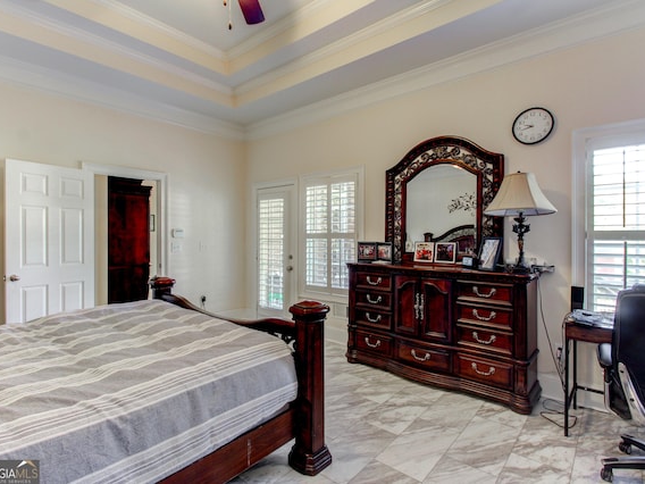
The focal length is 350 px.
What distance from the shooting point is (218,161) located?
5.21m

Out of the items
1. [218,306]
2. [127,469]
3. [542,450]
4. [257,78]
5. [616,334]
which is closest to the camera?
[127,469]

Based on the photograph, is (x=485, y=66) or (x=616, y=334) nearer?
(x=616, y=334)

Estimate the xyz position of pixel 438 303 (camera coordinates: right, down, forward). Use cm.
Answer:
(100, 53, 295)

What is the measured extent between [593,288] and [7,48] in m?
5.38

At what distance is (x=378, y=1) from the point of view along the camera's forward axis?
279 centimetres

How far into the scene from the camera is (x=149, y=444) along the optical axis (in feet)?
4.11

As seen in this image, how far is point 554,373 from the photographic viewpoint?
2.78m

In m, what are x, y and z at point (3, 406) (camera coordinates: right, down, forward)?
(-1.06, 0.54, 1.18)

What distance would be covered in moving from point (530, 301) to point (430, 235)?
1076mm

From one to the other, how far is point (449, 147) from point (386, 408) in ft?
7.85

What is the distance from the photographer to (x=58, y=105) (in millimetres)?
3754

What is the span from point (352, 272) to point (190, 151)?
2.96 metres

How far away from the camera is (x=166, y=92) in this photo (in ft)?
13.5

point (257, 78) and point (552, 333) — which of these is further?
point (257, 78)

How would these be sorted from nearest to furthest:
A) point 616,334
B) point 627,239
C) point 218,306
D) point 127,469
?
point 127,469
point 616,334
point 627,239
point 218,306

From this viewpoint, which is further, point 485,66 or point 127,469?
point 485,66

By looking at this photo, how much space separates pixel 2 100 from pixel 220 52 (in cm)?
215

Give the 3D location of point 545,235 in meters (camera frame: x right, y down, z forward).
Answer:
(1.85, -0.05, 2.83)

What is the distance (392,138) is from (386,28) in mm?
1057

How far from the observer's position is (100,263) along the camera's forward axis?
4979mm

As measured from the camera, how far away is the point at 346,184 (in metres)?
4.19

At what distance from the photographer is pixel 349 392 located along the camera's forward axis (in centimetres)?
290
